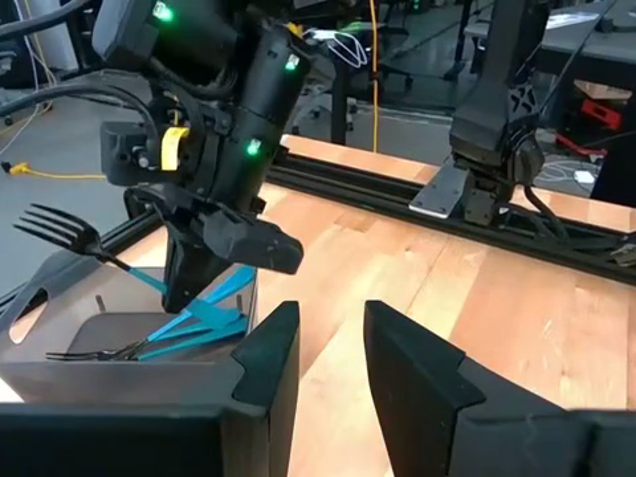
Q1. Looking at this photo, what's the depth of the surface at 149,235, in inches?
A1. 21.4

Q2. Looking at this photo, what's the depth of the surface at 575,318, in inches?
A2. 17.0

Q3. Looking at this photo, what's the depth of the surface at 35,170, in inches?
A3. 100.4

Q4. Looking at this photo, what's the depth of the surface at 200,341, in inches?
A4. 15.2

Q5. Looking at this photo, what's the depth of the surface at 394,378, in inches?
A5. 3.2

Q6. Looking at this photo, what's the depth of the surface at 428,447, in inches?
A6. 2.7

